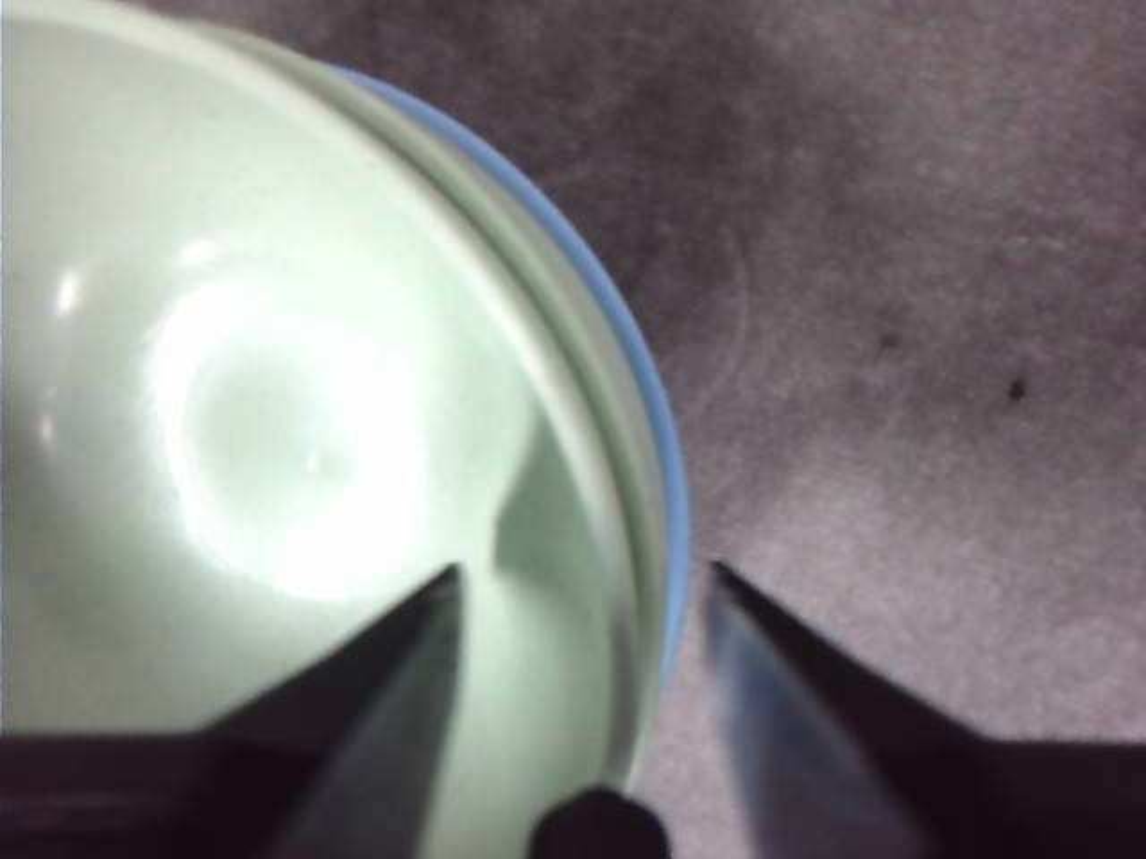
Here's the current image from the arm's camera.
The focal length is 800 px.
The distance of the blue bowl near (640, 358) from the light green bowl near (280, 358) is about 69mm.
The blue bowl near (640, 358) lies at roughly 113mm from the camera.
